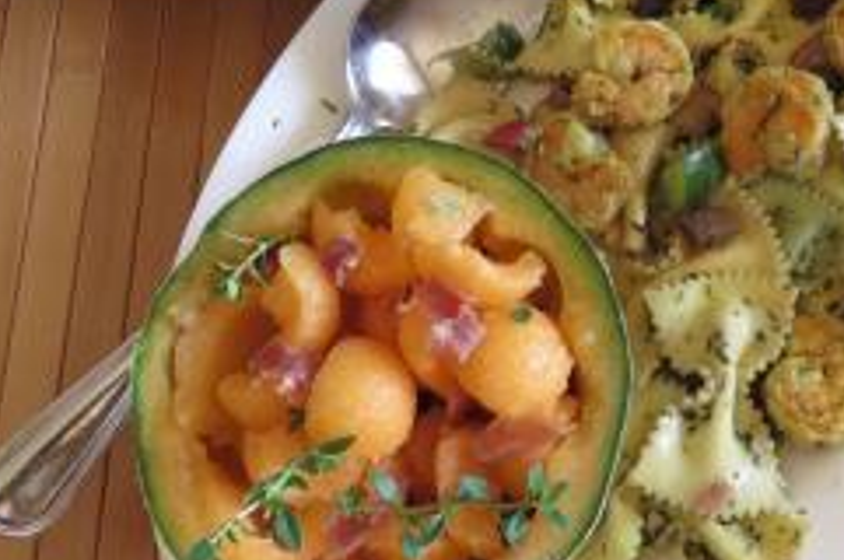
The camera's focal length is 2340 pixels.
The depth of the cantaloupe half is 58.1 centimeters.
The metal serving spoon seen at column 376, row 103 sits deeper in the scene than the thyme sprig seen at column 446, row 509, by 8.5 centimeters.
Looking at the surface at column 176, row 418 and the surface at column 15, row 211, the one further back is the surface at column 15, row 211.
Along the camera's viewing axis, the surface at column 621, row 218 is 62.7 centimeters out.
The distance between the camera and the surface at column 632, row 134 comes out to 63.5 centimeters.
